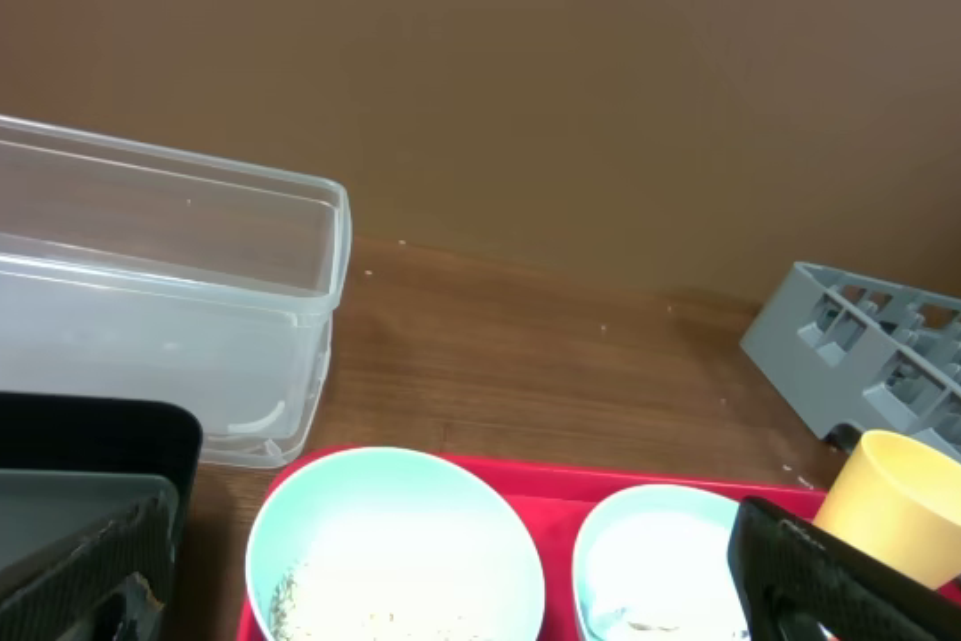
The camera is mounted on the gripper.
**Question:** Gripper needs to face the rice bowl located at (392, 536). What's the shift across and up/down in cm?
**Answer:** 3 cm to the left, 15 cm down

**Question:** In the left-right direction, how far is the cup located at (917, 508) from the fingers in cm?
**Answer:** 23 cm to the right

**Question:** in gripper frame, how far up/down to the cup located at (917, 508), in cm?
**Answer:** 14 cm down

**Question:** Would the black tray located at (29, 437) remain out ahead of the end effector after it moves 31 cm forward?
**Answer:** nope

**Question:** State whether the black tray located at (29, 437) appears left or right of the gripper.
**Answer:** left

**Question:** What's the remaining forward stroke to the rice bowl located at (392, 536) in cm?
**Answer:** 14 cm

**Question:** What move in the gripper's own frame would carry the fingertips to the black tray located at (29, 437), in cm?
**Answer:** 20 cm to the left, 9 cm down, 14 cm forward

